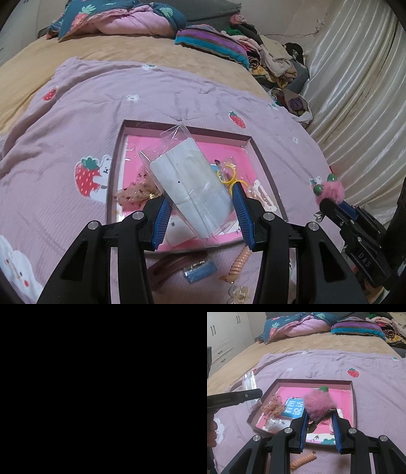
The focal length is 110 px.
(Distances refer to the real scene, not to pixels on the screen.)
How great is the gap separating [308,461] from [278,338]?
1.41 m

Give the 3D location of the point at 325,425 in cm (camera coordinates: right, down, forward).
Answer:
(5.1, 9.0, 27.5)

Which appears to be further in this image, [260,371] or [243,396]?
[260,371]

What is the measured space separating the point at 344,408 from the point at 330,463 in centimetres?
16.7

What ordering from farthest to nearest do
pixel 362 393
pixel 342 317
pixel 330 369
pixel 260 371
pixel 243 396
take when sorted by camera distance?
pixel 342 317
pixel 260 371
pixel 330 369
pixel 362 393
pixel 243 396

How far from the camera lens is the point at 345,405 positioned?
1.022 feet

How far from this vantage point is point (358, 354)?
548 mm

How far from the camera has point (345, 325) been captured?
2.974 ft

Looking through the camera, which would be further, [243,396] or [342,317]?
[342,317]

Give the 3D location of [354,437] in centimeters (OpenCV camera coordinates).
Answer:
(3.3, 3.3, 6.5)

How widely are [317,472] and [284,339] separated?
1.34 m

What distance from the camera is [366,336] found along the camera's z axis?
84.4 cm

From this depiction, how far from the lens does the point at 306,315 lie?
1130 mm

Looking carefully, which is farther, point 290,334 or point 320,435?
point 290,334

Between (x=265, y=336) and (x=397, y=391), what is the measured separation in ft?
5.02

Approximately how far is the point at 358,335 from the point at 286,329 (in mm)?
853

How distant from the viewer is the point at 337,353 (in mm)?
585

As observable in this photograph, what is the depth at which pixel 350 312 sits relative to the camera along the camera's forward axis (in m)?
1.33

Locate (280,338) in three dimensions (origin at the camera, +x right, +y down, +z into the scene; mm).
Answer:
(-362, -715, 1242)

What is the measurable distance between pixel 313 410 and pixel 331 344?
78.2 cm

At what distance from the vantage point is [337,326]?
0.95 m

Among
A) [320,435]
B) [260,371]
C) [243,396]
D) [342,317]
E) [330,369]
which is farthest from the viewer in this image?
[342,317]

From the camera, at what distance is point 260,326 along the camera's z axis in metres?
2.12
